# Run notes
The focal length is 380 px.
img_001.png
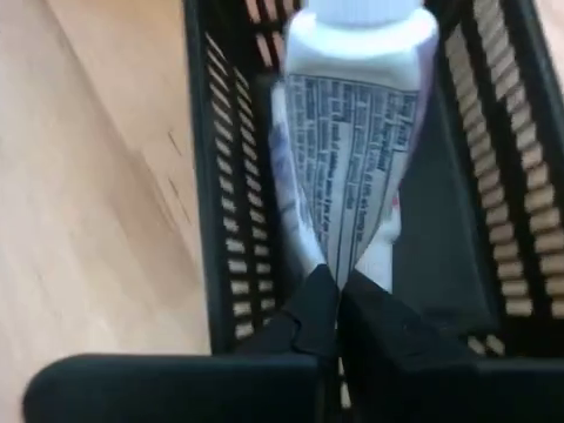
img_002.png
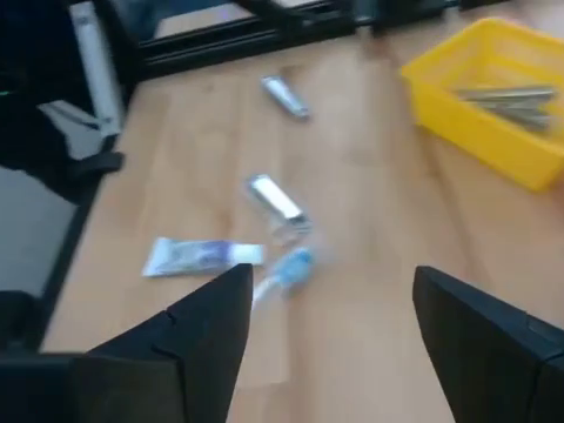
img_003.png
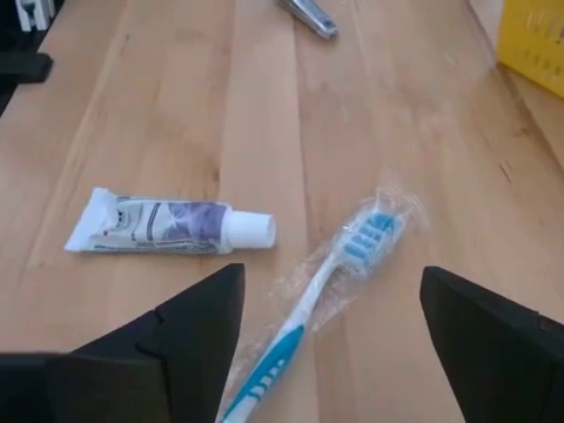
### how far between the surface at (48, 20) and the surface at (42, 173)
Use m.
0.171 m

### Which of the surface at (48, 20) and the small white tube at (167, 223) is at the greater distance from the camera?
The surface at (48, 20)

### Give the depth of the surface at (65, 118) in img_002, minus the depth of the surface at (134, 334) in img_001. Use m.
0.351 m

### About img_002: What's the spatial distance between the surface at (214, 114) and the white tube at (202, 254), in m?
0.208 m

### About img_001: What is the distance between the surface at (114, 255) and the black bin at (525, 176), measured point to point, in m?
0.170 m

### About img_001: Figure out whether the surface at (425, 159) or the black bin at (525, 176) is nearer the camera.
The black bin at (525, 176)

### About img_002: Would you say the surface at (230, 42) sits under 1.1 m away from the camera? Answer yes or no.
Yes

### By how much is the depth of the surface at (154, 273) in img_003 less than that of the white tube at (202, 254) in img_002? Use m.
0.114 m

